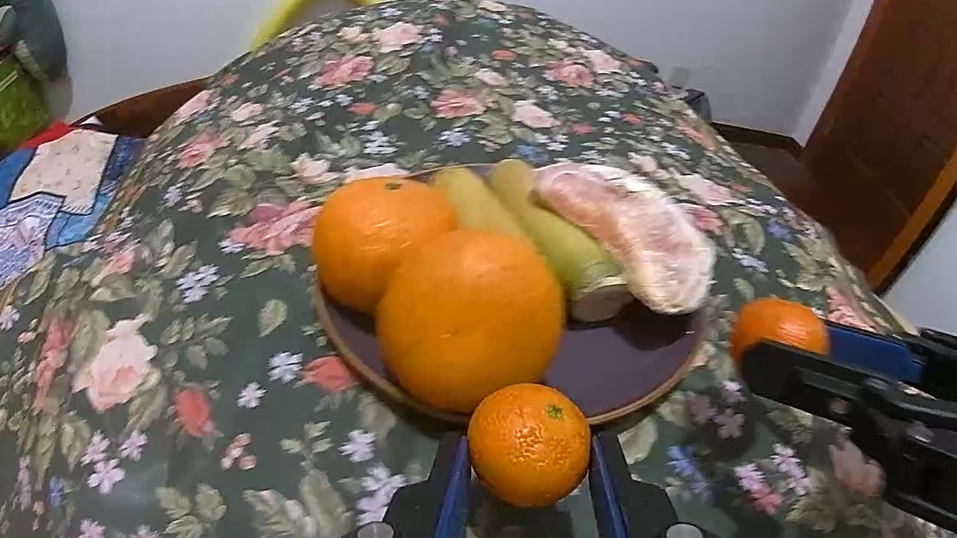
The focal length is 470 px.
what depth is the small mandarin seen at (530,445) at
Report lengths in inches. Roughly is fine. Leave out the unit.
4

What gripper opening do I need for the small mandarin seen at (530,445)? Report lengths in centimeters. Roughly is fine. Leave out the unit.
3

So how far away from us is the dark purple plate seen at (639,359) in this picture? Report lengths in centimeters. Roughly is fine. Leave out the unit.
21

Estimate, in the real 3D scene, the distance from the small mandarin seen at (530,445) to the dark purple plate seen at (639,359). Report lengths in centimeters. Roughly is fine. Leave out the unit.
11

